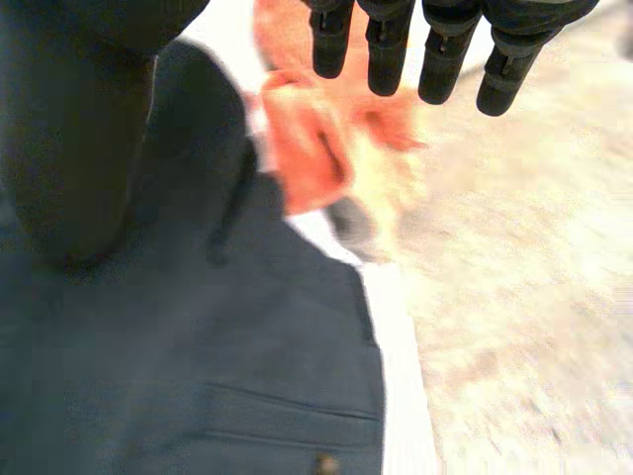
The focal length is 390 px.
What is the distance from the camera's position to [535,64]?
773 millimetres

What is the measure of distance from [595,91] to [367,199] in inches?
20.56

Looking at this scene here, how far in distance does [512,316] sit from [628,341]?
0.144 metres

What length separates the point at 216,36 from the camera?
0.394 meters

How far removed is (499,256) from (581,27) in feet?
1.636

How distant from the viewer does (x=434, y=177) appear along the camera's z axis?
788 millimetres

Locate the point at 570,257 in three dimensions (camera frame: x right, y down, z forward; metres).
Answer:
(0.401, 0.037, 0.603)

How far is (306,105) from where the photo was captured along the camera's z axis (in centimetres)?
42.0

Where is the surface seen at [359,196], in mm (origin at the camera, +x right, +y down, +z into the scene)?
(57, -47, 480)

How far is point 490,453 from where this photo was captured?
55.4 centimetres

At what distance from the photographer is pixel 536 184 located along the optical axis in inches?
26.60

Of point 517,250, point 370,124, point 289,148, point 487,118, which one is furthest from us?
point 487,118

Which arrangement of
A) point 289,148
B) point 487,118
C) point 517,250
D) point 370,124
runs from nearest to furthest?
1. point 289,148
2. point 370,124
3. point 517,250
4. point 487,118

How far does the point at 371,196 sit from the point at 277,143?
15.8 centimetres

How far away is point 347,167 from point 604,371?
0.452m

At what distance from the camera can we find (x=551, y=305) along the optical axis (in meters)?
0.590

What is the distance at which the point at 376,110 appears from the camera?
528 millimetres

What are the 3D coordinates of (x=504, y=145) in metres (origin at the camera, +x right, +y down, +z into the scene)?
(0.365, -0.168, 0.737)

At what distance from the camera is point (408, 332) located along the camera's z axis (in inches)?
26.40

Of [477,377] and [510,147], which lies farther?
[510,147]

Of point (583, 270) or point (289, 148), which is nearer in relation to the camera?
point (289, 148)

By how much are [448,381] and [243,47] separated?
0.567 m

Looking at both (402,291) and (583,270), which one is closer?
(583,270)
